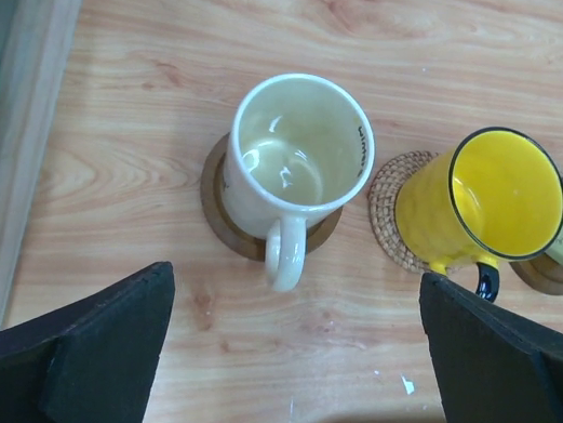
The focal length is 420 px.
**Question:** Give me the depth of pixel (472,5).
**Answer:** 41.6 cm

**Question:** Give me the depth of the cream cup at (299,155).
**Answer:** 32.1 cm

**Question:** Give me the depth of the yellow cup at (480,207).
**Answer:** 34.0 cm

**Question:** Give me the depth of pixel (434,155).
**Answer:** 36.1 cm

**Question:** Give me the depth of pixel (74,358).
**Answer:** 8.5 cm

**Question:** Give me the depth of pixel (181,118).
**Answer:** 32.8 cm

